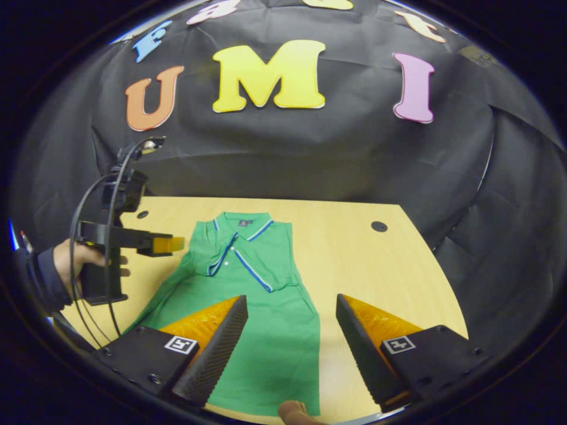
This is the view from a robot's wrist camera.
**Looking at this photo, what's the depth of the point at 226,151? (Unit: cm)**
58.8

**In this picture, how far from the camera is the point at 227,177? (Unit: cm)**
65.0

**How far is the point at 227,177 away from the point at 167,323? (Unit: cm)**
55.1

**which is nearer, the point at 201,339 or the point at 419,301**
point at 201,339

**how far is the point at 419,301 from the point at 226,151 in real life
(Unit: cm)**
73.0

